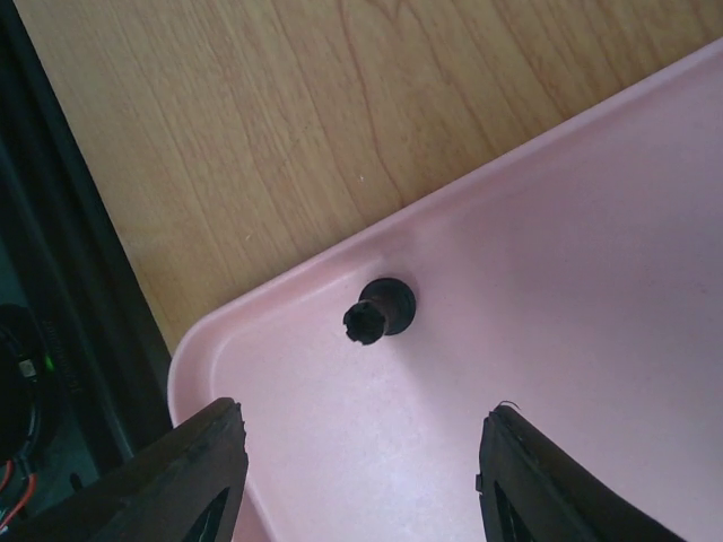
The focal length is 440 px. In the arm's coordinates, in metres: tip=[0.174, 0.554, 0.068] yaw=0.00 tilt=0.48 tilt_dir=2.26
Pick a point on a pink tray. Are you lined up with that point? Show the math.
Pink tray: at (588, 283)
Spot straight below the gripper: (411, 369)
Gap right in the picture ≈ 0.048 m
Gap up in the picture ≈ 0.029 m
Picture right, in the arm's axes = (cos(yaw), sin(yaw)) = (cos(0.00), sin(0.00)) = (1.000, 0.000)
Picture up, in the arm's axes = (-sin(yaw), cos(yaw)) = (0.000, 1.000)
Move = gap right × picture right + gap up × picture up = 0.048 × (1.000, 0.000) + 0.029 × (0.000, 1.000) = (0.048, 0.029) m
New position = tip + move = (0.174, 0.554) + (0.048, 0.029) = (0.222, 0.583) m
Length of the move = √(0.048² + 0.029²) = 0.056 m
Lined up (within 0.02 m)? 0.056 ≥ 0.02, so no
